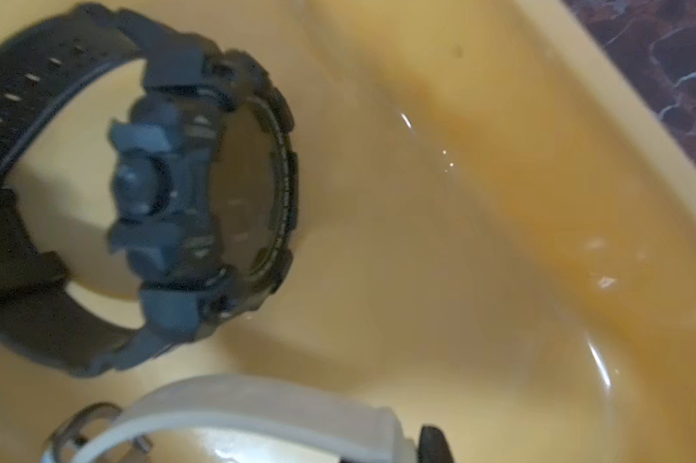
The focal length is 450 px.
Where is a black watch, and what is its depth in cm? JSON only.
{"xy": [206, 160], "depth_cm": 7.9}
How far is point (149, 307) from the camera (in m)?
0.084
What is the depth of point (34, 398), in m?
0.119
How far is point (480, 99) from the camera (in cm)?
9.8
